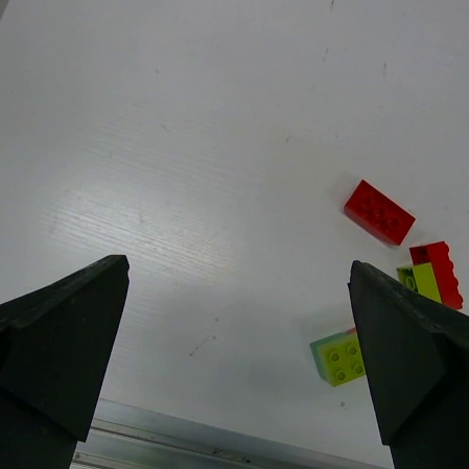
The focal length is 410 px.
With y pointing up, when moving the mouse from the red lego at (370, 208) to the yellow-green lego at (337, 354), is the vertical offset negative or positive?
Negative.
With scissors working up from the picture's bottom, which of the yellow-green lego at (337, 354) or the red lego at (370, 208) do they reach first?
The yellow-green lego.
